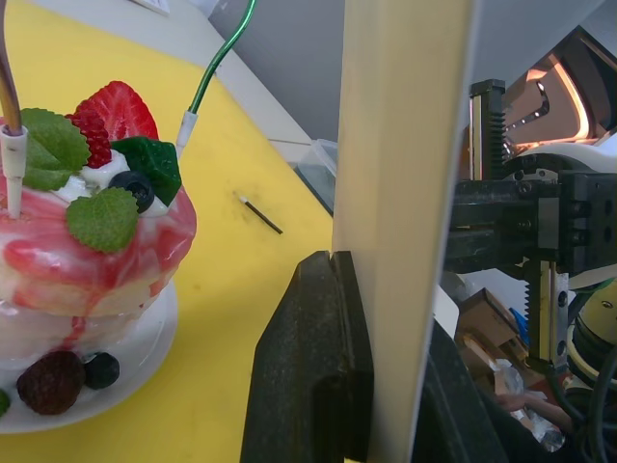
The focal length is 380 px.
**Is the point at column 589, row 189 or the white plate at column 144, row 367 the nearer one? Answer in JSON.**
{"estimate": "point at column 589, row 189"}

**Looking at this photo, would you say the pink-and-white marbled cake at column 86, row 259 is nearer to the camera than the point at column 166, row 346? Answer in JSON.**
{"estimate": true}

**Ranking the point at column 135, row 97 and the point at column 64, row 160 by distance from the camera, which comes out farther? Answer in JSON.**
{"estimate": "point at column 135, row 97"}

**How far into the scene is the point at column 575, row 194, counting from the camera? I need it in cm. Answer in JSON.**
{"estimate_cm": 13.0}

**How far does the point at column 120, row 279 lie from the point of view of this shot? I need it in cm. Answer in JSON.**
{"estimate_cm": 12.6}

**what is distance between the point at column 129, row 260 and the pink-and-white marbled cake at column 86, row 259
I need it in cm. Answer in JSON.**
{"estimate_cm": 1.4}

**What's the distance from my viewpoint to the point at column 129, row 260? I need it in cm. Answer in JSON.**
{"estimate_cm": 12.8}

